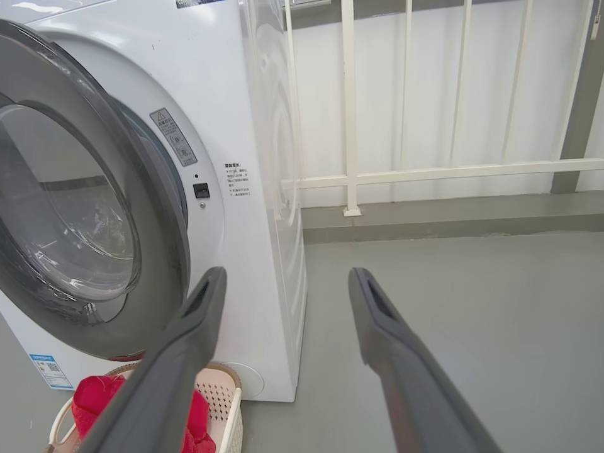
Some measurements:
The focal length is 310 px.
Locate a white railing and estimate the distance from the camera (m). 474,168, 1.20 metres
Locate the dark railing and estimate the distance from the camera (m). Not found.
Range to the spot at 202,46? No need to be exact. 0.35 metres.
